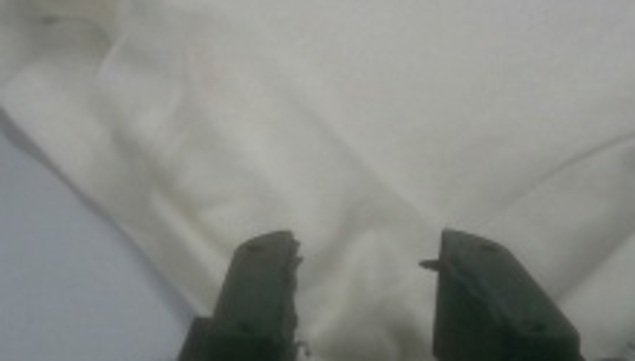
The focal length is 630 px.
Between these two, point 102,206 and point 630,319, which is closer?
point 630,319

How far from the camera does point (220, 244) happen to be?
0.13 metres

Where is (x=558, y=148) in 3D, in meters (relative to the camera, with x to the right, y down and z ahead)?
(0.057, -0.007, 0.151)

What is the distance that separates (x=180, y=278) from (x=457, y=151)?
0.07 metres

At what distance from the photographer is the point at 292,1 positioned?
0.690 feet

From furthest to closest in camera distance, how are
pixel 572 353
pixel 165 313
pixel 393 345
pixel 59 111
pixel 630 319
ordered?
1. pixel 59 111
2. pixel 165 313
3. pixel 630 319
4. pixel 393 345
5. pixel 572 353

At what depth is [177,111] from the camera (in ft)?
0.56

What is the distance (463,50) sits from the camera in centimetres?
18.1

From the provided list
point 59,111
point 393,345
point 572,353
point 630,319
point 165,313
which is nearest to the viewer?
point 572,353

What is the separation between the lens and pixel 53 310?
15.7cm

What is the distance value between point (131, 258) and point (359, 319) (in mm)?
82

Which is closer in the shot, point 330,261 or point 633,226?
point 330,261

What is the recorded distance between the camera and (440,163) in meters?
0.15

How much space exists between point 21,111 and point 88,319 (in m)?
0.09

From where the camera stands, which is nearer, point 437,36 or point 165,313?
point 165,313

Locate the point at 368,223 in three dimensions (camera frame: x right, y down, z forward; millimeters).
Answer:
(10, 9, 124)

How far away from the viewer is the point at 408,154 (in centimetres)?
15.4

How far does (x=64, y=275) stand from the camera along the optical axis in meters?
0.16

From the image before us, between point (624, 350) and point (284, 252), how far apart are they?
0.260 ft

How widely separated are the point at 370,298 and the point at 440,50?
0.10 metres

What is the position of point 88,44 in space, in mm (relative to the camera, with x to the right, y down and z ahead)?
(-81, -47, 224)

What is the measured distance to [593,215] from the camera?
136 millimetres

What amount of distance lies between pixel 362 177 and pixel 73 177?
0.305 feet
